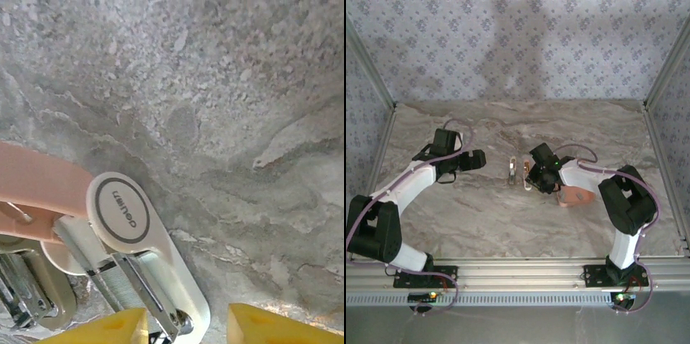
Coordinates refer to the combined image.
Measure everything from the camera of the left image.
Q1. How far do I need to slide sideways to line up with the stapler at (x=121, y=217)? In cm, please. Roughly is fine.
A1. 2 centimeters to the left

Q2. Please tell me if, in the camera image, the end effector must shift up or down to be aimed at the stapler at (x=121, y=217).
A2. up

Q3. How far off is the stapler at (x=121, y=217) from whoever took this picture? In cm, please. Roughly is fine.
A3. 9 centimeters

